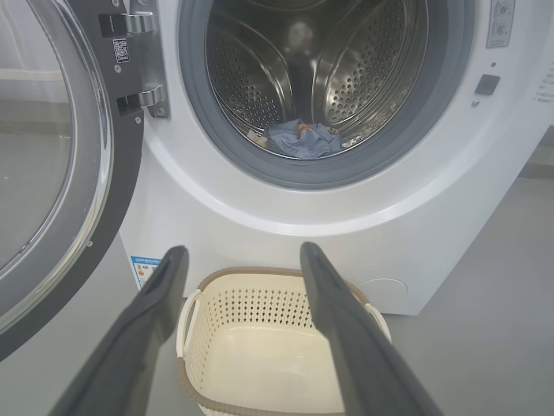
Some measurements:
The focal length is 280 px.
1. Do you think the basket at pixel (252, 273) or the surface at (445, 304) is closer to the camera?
the basket at pixel (252, 273)
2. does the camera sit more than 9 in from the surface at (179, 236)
yes
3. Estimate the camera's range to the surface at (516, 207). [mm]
961 mm
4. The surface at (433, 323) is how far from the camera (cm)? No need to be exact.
58 cm
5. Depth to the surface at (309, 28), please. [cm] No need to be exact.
58 cm
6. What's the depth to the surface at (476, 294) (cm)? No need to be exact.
65 cm
